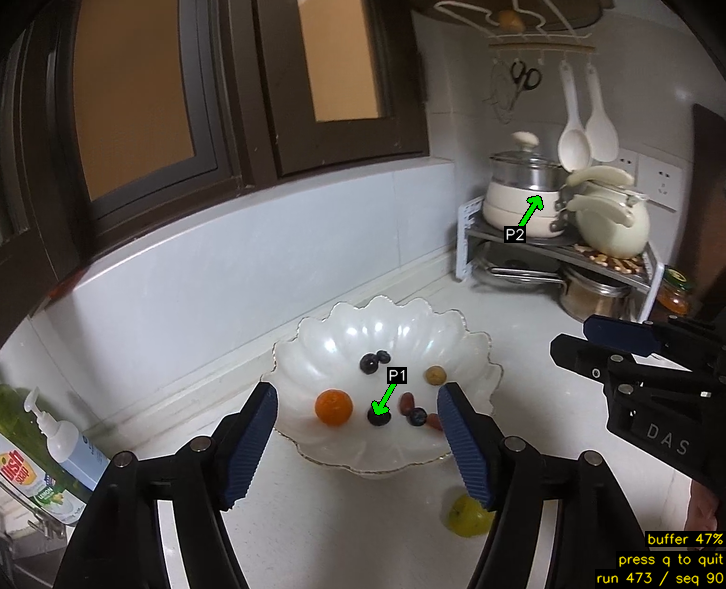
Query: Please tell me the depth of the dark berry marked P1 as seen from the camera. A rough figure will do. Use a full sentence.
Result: From the viewpoint of this photo, the dark berry marked P1 is 31 cm away.
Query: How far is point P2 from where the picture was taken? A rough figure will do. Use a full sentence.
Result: The distance from the camera to point P2 comes out to 41 cm.
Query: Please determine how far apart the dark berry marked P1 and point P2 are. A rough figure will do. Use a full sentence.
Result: The straight-line distance between the dark berry marked P1 and point P2 is 42 cm.
